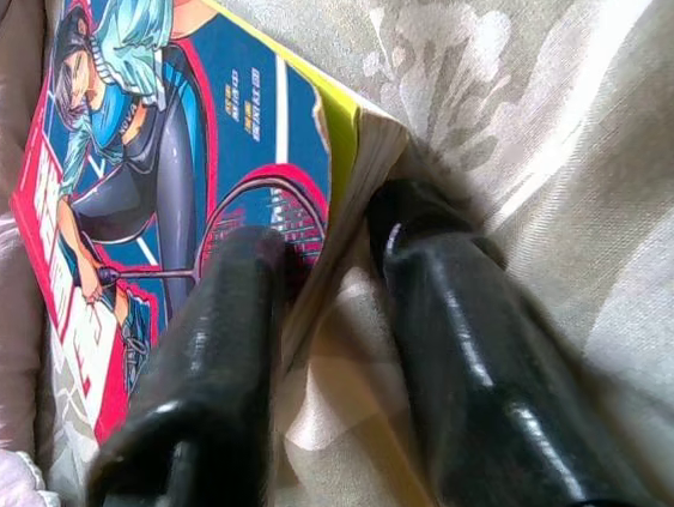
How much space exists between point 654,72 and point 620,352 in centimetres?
3.6

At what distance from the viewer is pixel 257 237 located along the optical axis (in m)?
0.091

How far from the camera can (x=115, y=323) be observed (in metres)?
0.173

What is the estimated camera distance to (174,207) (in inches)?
5.39

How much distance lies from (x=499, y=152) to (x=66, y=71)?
0.622ft

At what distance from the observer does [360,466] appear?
79 millimetres

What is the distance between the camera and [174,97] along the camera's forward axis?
0.137 m

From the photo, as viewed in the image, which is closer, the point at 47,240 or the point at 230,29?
the point at 230,29

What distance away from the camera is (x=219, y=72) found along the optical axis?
0.119m

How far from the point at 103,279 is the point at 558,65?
0.551ft

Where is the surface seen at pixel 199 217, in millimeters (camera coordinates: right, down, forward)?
(-36, -9, 126)

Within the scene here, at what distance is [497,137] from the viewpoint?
0.264 feet

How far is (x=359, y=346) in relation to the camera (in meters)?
0.083

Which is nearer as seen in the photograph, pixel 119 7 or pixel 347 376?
pixel 347 376

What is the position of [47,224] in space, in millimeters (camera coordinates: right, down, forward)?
(-124, -12, 203)

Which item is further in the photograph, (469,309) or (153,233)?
(153,233)

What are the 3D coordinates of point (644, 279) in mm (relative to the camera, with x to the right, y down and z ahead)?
(40, 3, 63)

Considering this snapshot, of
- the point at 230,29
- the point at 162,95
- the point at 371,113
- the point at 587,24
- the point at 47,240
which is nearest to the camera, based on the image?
the point at 587,24

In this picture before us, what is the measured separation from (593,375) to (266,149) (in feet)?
0.245

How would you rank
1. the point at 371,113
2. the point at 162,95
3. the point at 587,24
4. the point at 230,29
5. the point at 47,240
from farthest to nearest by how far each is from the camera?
the point at 47,240 → the point at 162,95 → the point at 230,29 → the point at 371,113 → the point at 587,24

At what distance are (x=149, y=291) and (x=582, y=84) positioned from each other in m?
0.131

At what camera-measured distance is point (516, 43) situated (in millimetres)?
77

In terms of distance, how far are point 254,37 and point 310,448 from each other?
87 millimetres
